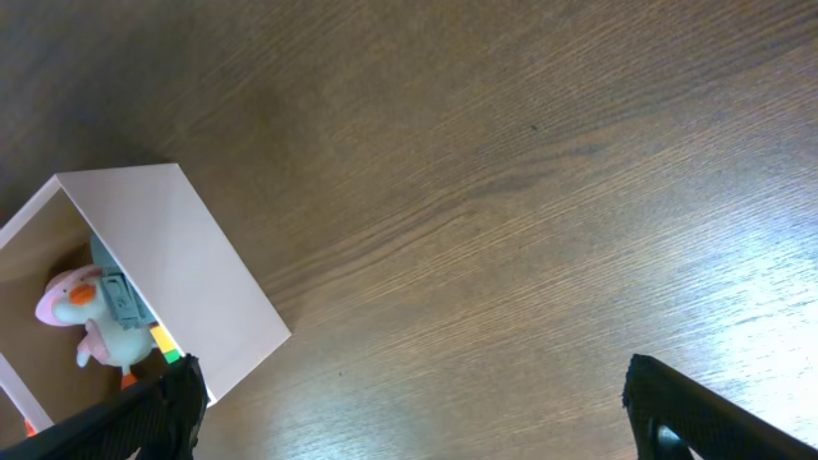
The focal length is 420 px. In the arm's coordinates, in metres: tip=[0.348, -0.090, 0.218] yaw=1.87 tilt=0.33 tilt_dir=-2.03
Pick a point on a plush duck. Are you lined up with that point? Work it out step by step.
Plush duck: at (72, 306)
Where the gripper would land: (480, 216)
Offset right in the picture: about -0.358 m
Offset up in the picture: about -0.092 m
Picture right, in the arm's axes = (cos(yaw), sin(yaw)) = (cos(1.87), sin(1.87)) = (-0.295, 0.956)
Picture up, in the arm's axes = (-sin(yaw), cos(yaw)) = (-0.956, -0.295)
Move = offset right * picture right + offset up * picture up = -0.358 * (-0.295, 0.956) + (-0.092) * (-0.956, -0.295) = (0.194, -0.315) m
New position = tip + move = (0.348, -0.090) + (0.194, -0.315) = (0.542, -0.405) m
Length of the move = sqrt(0.194^2 + (-0.315)^2) = 0.370 m
Lined up (within 0.02 m)? 0.370 >= 0.02, so no
